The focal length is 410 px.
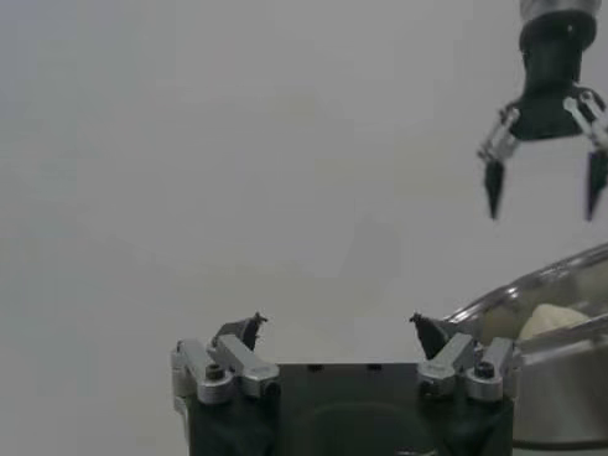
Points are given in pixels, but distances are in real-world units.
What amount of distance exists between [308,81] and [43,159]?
481 mm

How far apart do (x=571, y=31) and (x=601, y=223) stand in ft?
1.899

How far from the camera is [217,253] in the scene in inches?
27.19

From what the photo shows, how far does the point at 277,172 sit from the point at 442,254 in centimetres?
33.6

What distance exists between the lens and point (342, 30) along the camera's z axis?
817 millimetres

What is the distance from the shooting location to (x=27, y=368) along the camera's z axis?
2.013 feet

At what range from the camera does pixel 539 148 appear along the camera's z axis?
32.06 inches

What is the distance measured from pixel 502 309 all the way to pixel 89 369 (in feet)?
1.935

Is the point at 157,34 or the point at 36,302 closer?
the point at 36,302

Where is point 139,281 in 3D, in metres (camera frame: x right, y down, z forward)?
(-0.265, 0.087, 0.662)

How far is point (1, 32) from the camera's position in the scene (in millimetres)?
716

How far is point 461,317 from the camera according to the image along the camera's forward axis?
44.2cm

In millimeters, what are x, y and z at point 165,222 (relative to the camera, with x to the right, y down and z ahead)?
(-232, -9, 689)

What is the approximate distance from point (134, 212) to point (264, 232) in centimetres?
21.8

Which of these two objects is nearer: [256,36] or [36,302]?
[36,302]

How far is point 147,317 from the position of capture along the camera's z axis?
0.653m

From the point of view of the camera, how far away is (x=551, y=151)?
815 millimetres

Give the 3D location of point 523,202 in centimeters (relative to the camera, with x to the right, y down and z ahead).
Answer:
(43.0, -5.0, 78.2)

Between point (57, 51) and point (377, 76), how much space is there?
1.920 feet

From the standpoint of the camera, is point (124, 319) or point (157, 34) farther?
point (157, 34)

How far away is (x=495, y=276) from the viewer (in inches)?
29.22
